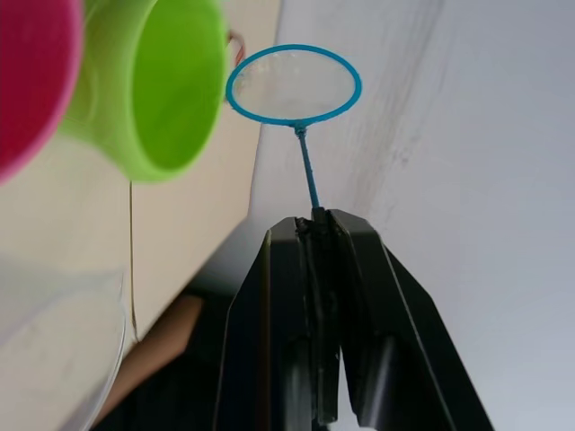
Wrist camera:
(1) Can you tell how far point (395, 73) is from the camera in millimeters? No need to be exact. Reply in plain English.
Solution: The depth at point (395, 73) is 619 millimetres.
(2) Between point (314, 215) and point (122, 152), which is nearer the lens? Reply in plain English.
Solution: For point (122, 152) versus point (314, 215), closer to the camera is point (314, 215).
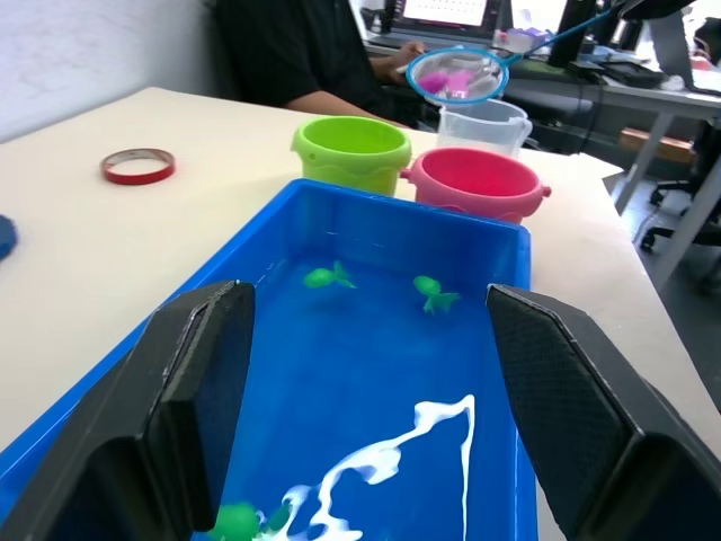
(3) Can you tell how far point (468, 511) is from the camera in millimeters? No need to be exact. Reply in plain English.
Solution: The depth at point (468, 511) is 222 millimetres.
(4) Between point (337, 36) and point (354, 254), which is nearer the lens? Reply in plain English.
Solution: For point (354, 254) versus point (337, 36), closer to the camera is point (354, 254).
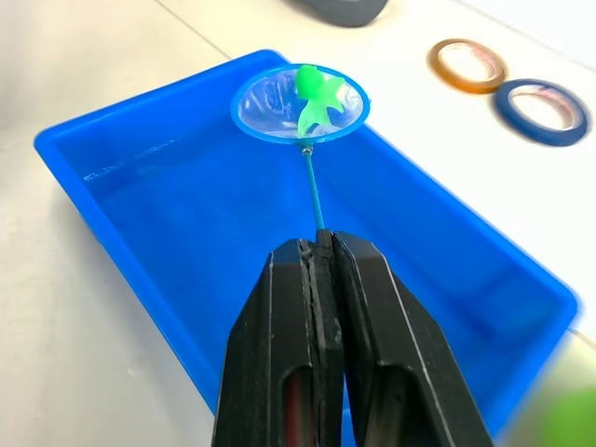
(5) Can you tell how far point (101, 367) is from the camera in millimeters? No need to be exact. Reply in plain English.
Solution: The depth at point (101, 367) is 224 millimetres.
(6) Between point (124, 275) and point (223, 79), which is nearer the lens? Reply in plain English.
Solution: For point (223, 79) versus point (124, 275), closer to the camera is point (124, 275).
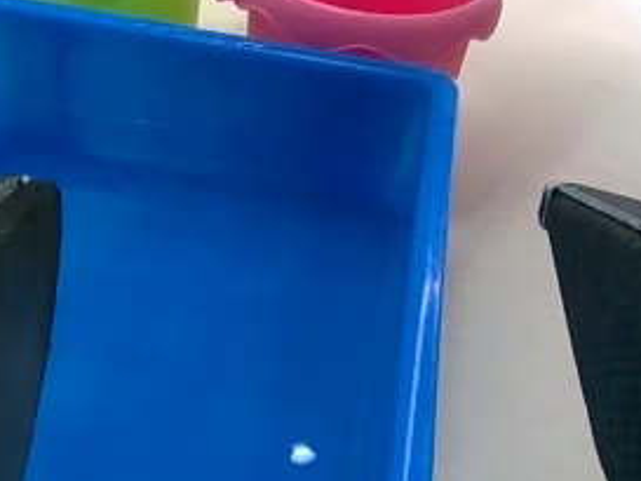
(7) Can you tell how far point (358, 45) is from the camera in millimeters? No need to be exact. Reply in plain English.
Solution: The depth at point (358, 45) is 356 millimetres.
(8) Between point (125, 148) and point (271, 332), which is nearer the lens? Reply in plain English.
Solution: For point (271, 332) versus point (125, 148), closer to the camera is point (271, 332).
